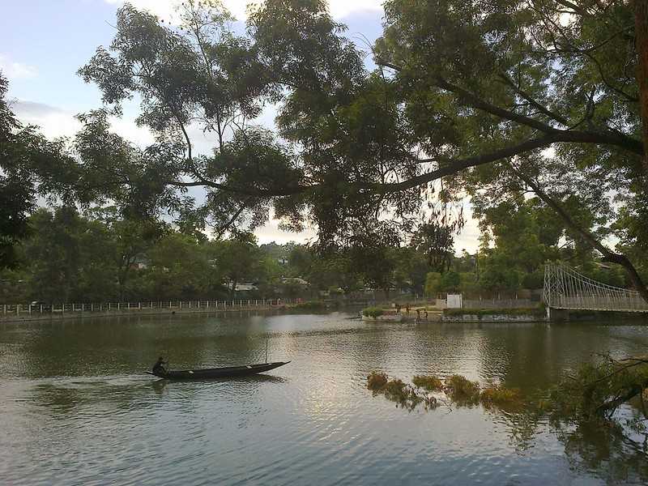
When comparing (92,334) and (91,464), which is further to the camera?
(92,334)

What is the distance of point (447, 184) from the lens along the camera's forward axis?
32.0ft

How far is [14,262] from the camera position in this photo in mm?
9523

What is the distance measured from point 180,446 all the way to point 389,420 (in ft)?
17.8

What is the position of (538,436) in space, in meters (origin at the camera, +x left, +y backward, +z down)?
(-5.12, -12.05, 4.62)

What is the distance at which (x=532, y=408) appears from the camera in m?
14.4

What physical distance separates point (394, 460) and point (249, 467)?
303cm

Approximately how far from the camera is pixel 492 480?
9.52m

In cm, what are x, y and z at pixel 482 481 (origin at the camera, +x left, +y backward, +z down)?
(-298, -949, 449)

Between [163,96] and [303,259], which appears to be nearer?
[163,96]

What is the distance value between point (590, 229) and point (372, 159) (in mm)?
12884

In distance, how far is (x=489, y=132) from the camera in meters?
9.22

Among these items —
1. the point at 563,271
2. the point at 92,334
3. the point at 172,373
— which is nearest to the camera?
the point at 172,373

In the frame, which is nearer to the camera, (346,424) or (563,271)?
(346,424)

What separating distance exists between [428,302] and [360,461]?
2137 inches

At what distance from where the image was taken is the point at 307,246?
26.4 ft

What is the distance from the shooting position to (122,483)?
9531 mm

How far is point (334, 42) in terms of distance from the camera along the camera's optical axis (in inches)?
315

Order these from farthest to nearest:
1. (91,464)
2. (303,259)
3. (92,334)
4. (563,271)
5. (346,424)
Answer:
(303,259), (563,271), (92,334), (346,424), (91,464)

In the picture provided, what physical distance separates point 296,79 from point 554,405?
35.9ft

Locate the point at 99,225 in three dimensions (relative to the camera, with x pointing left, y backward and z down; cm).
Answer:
(2277, -5106, -176)

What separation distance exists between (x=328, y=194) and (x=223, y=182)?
2064 millimetres

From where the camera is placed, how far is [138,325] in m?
43.8
